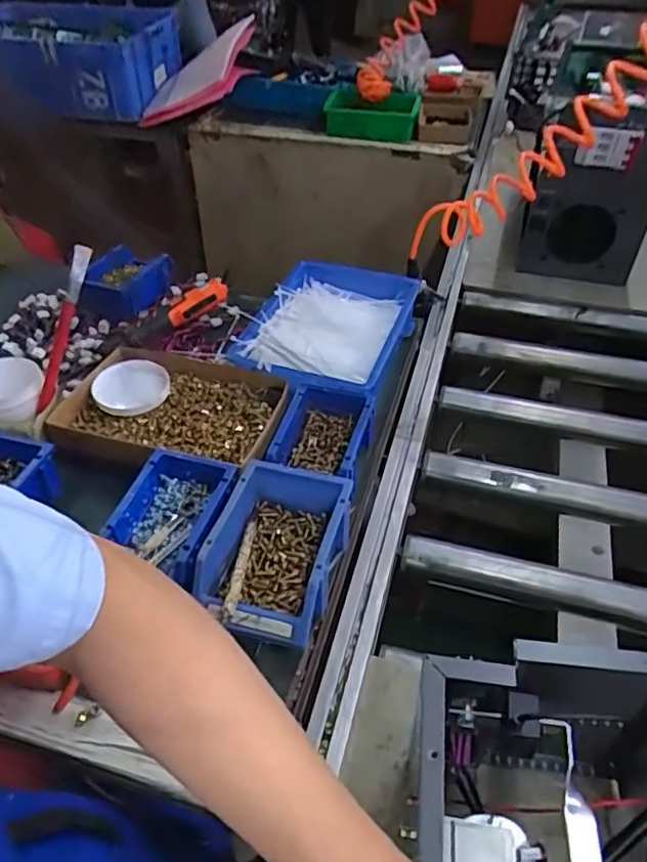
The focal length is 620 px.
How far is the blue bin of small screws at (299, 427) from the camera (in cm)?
76.7
